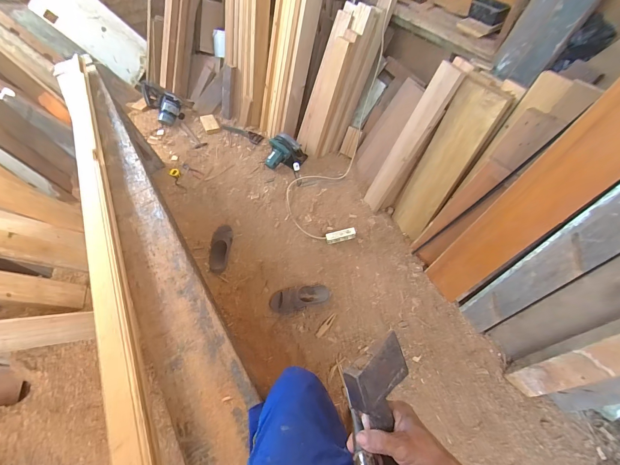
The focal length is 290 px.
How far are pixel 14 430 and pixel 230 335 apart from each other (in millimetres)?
660

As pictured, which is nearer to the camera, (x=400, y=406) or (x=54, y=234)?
(x=400, y=406)

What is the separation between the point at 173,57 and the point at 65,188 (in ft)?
3.758

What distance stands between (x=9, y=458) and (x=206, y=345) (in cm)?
66.3

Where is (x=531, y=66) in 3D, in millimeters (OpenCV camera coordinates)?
(758, -568, 1002)

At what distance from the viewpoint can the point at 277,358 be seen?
1.277m

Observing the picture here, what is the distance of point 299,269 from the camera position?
150.1cm

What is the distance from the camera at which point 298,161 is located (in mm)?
1770

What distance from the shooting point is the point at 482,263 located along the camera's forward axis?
1.165 m

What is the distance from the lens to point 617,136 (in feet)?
2.181

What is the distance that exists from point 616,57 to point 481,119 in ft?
1.165

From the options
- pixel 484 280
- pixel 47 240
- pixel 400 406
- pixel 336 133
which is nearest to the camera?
pixel 400 406

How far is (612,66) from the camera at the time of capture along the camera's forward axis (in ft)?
2.769

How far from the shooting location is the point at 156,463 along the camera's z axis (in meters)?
0.514

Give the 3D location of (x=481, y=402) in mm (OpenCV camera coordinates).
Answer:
(692, 688, 1181)

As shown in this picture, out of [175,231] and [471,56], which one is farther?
[471,56]

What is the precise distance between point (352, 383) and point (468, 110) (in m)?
1.116

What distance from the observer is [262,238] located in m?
1.595

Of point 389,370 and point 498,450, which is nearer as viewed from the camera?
point 389,370

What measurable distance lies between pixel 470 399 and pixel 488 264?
558mm

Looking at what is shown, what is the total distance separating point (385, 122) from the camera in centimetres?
161.4

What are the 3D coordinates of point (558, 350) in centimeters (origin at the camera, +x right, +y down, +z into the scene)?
(85.8, 40.7, 101.2)

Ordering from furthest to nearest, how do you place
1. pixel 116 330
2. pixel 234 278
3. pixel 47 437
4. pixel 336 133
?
1. pixel 336 133
2. pixel 234 278
3. pixel 47 437
4. pixel 116 330
